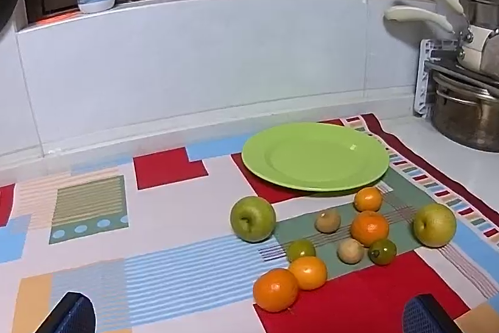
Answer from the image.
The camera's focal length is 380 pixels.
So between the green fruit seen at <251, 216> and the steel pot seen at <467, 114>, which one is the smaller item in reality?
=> The green fruit
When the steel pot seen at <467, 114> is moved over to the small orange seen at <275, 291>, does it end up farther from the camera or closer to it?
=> Closer
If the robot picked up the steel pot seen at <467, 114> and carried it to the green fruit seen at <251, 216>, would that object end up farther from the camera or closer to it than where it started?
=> Closer
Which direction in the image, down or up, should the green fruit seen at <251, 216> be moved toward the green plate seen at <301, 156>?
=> Up
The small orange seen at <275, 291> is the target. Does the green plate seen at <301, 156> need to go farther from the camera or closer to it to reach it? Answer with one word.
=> Closer
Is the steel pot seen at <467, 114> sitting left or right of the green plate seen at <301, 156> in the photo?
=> Right
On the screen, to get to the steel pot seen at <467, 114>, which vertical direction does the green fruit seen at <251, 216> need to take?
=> Up
